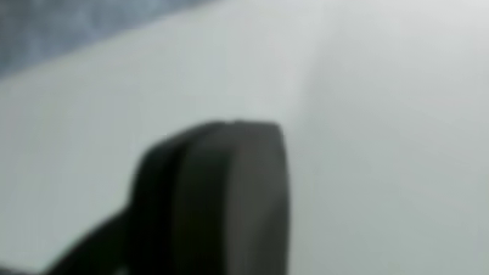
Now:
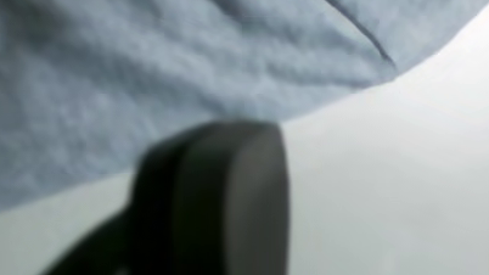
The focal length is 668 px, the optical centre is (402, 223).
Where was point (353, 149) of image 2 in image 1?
out of view
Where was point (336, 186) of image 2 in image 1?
[404, 26]
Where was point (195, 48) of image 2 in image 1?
out of view
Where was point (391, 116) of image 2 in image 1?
out of view
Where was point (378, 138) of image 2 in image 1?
out of view
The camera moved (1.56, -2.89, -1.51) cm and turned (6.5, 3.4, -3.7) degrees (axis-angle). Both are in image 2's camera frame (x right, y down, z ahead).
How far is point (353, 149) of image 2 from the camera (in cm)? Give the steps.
Same point in image 1: out of view, so can't triangulate
Estimated depth ≈ 26.1 cm
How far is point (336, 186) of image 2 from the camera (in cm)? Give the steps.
Same point in image 1: (404, 26)
Lens distortion: small
With the camera's turn undone = (404, 26) rotated by (-6.5, -3.4, 3.7) degrees = (375, 105)
Shift in y = 105 − 186 = -81 px
Pixels from centre = 105 − 223 = -118 px
Depth = (focal length × move down − pixels from centre × move ahead) ÷ shift = (668 × (-2.89) − (-118) × (-1.51)) ÷ (-81) = (-1930.52 − 178.18) ÷ (-81) = -2108.7 ÷ (-81) = 26.0 cm
